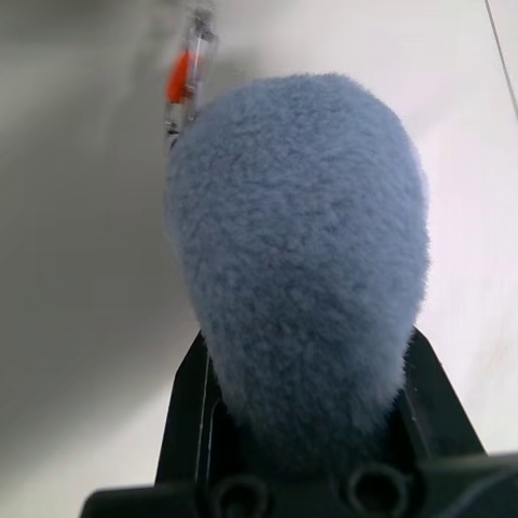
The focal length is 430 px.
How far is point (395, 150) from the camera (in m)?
0.06
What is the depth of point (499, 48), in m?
0.20
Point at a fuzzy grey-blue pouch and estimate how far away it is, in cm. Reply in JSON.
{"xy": [301, 259], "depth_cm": 5.7}
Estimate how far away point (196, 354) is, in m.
0.08
